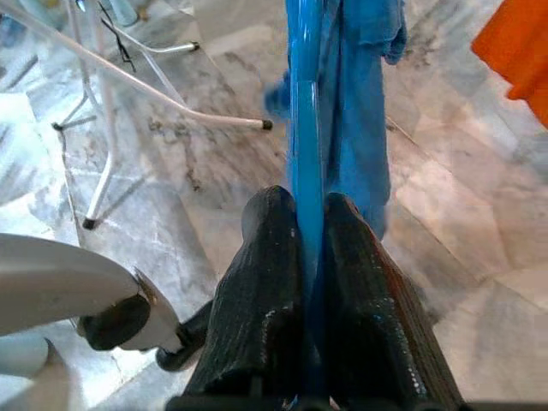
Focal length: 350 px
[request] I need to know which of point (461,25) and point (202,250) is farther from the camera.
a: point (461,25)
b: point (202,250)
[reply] a
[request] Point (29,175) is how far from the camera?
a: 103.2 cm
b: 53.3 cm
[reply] a
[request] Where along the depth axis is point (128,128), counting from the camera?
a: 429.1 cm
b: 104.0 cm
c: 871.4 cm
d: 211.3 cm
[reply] b
